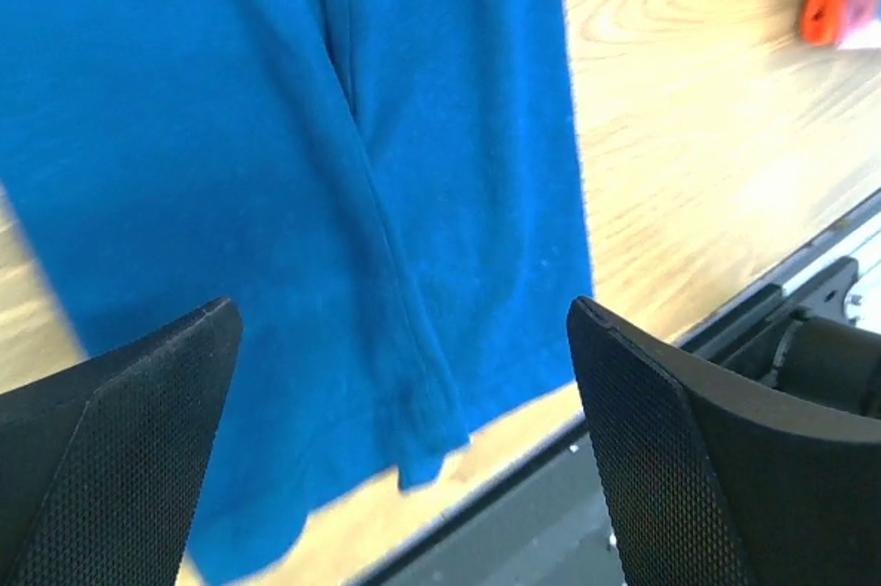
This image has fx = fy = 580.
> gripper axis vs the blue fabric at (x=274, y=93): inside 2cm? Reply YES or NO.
NO.
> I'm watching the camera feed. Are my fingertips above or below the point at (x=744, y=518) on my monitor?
The fingertips appear above the point at (x=744, y=518) in the image.
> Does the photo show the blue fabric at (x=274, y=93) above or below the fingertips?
In the photo, the blue fabric at (x=274, y=93) is above the fingertips.
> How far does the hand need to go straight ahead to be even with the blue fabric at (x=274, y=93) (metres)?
Around 0.074m forward.
